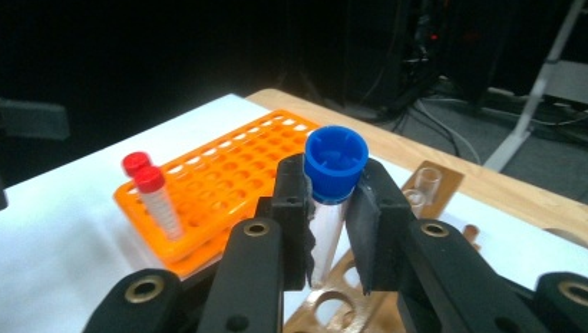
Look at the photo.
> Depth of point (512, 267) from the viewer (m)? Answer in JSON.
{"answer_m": 0.28}
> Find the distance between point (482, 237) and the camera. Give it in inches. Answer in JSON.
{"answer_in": 12}
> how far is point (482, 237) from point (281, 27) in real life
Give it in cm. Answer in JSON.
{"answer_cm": 148}
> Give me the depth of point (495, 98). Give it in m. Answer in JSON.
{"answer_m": 1.87}
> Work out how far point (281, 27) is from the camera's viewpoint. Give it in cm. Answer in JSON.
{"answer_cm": 155}
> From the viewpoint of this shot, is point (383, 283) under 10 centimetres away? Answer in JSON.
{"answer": true}
